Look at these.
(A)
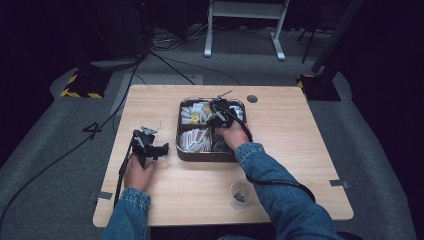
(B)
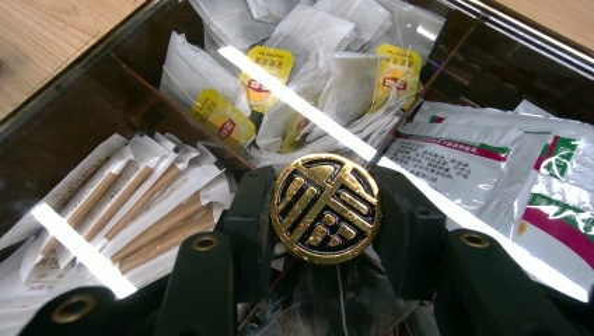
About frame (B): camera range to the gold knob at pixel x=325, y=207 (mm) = 85
